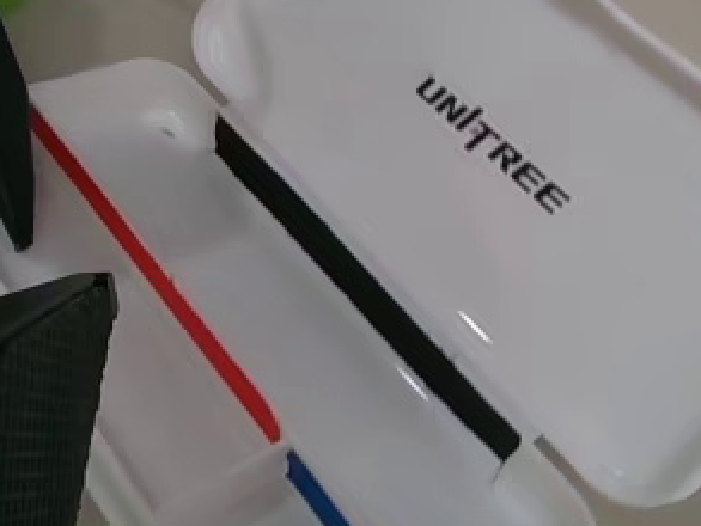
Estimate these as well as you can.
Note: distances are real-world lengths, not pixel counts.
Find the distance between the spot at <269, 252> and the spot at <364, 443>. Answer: 6.9 cm
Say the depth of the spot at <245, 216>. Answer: 29.3 cm
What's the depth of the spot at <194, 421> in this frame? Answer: 24.0 cm
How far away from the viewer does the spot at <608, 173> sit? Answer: 22.6 cm
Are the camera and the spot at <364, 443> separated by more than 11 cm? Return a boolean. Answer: True
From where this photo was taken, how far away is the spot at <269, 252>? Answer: 28.7 cm
